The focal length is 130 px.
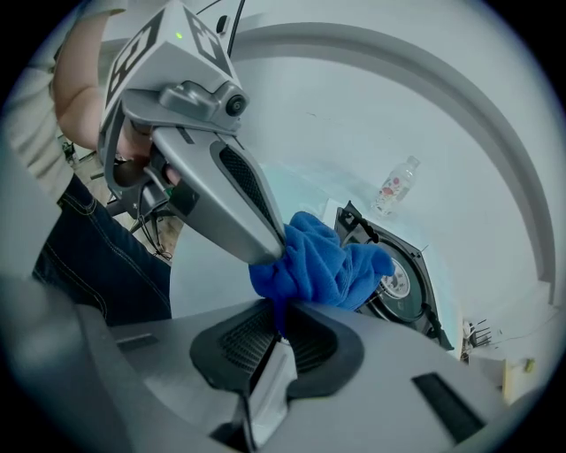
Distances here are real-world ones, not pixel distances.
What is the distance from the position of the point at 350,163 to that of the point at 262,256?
81.0 cm

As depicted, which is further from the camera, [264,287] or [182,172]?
[264,287]

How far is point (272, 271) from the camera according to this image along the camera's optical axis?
0.351ft

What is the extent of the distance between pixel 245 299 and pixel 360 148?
32.78 inches

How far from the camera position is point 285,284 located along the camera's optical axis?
103 mm

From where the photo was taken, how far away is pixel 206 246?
22.0cm

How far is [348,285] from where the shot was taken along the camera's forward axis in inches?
4.26

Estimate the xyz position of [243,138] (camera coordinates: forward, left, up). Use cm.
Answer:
(89.6, 30.3, 70.9)

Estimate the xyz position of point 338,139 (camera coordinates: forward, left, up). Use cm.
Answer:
(62.8, -30.9, 50.3)

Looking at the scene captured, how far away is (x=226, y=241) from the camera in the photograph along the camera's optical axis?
0.074 m

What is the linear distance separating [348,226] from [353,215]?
0.023 meters

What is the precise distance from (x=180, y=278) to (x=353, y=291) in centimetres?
23.4

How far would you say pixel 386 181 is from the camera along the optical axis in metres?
0.351

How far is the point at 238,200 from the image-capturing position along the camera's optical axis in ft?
0.235

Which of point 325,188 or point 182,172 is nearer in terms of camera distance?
point 182,172

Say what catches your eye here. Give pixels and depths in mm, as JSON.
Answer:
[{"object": "cloth", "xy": [323, 265], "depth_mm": 104}, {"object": "burner", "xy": [395, 282], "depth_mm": 151}]

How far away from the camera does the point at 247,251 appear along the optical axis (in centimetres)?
7.9

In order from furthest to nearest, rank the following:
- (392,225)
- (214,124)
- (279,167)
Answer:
(279,167)
(392,225)
(214,124)
